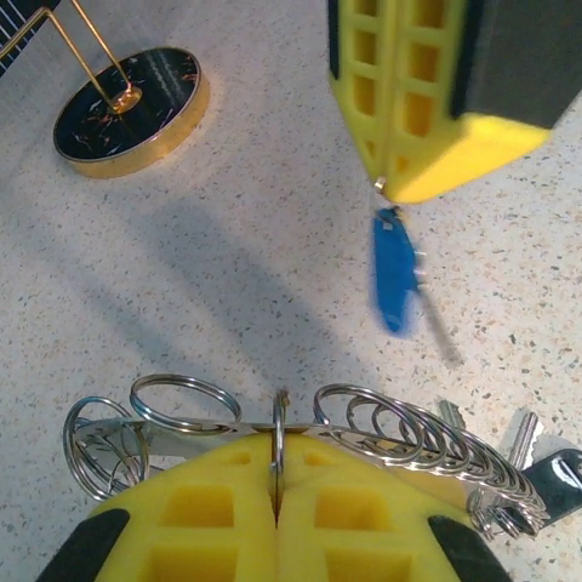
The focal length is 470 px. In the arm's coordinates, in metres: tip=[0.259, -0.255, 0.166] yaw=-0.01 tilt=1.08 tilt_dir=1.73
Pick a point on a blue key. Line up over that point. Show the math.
Blue key: pixel (393, 273)
Where the gripper would land: (379, 540)
Gap right in the picture ≈ 0.026 m
Gap up in the picture ≈ 0.062 m
Picture right, in the arm's axes = (cos(yaw), sin(yaw)) = (cos(-0.01), sin(-0.01)) = (1.000, -0.010)
Picture up, in the arm's axes = (-sin(yaw), cos(yaw)) = (0.010, 1.000)
Move = gap right × picture right + gap up × picture up = 0.026 × (1.000, -0.010) + 0.062 × (0.010, 1.000) = (0.027, 0.062) m
Goal = tip + move = (0.259, -0.255) + (0.027, 0.062) = (0.286, -0.193) m
Distance to move = √(0.027² + 0.062²) = 0.068 m
Lined up already (within 0.02 m)? 0.068 ≥ 0.02, so no
